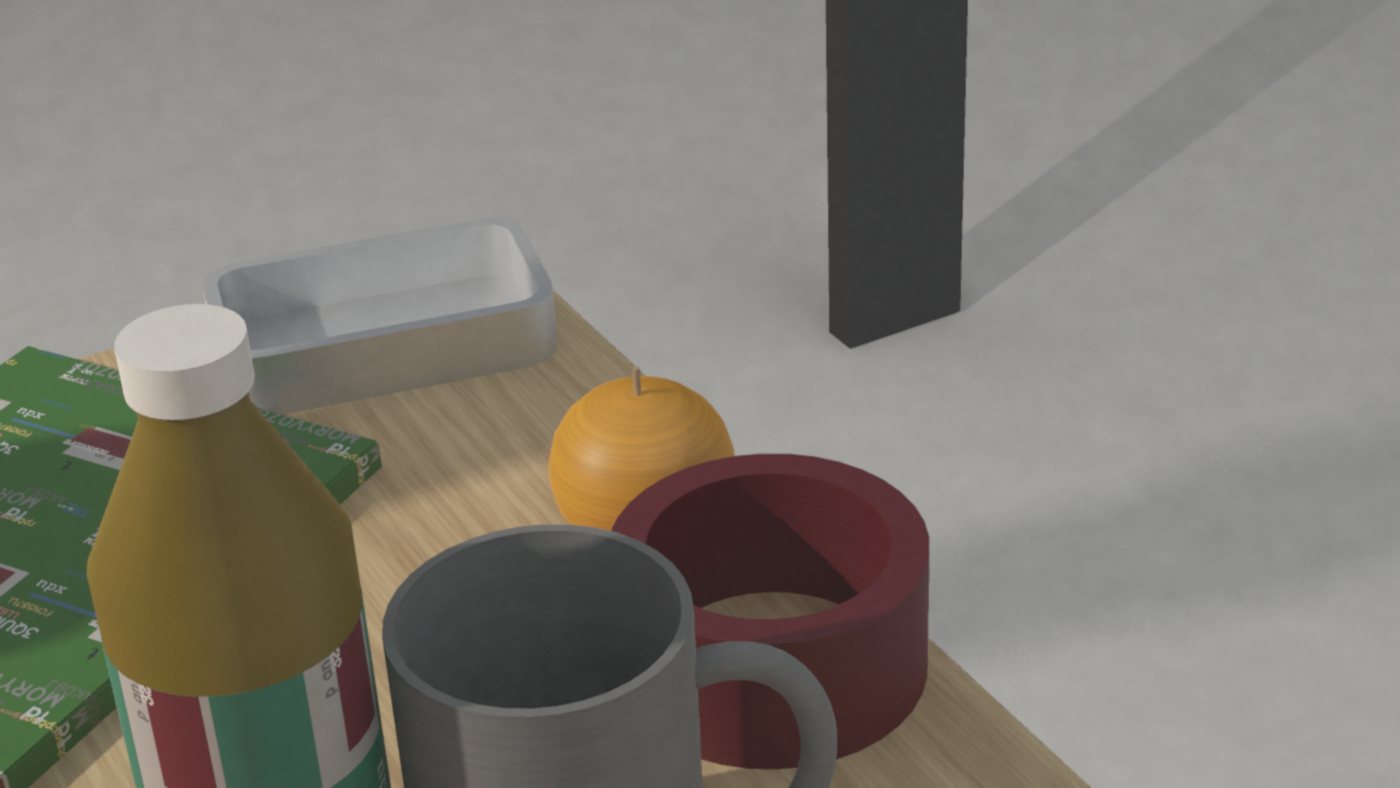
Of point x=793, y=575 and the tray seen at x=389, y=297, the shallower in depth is point x=793, y=575.
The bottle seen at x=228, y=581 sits 0.526 metres from the camera.
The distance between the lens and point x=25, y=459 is 0.823 metres.
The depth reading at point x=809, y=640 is 0.658 metres.
